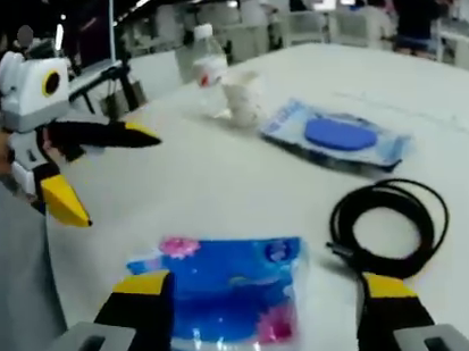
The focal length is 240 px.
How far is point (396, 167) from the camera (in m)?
0.263
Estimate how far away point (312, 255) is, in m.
0.193
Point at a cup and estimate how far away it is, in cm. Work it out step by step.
Position in the image: (242, 89)
Endpoints: (227, 103), (263, 96)
Size in pixels = sqrt((263 - 227)**2 + (103 - 96)**2) = 37 px
Actual size ~ 5.7 cm
Distance = focal length * actual size / size in pixels = 240 * 5.7 / 37 = 37.0 cm
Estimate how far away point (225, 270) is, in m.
0.179
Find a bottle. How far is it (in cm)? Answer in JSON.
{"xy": [209, 57], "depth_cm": 37.9}
